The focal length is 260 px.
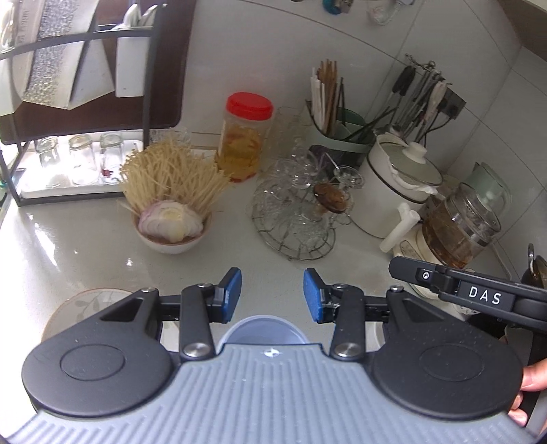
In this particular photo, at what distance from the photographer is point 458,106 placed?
0.683 metres

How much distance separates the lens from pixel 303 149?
452 millimetres

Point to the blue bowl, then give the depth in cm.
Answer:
[262, 330], 30.0 cm

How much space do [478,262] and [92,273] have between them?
40.92 inches

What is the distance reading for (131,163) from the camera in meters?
0.326

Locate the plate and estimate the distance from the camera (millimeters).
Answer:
[85,304], 237 millimeters

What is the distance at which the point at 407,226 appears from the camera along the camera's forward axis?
17.72 inches

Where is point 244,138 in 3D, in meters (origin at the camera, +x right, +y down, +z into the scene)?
(-0.055, -0.150, 0.488)

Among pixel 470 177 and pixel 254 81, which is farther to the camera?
pixel 470 177

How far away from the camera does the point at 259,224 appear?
18.69 inches

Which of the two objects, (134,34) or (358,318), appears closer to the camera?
(358,318)

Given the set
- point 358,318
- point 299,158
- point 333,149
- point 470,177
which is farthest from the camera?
point 470,177

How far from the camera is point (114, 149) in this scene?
38.8cm

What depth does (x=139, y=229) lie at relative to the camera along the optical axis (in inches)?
12.01

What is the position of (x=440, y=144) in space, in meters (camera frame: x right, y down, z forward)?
(0.655, -0.277, 0.828)

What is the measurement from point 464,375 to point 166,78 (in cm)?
48.3

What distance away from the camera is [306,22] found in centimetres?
40.8

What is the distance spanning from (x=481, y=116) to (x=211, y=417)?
4.117ft

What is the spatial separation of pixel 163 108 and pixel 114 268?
0.282 m
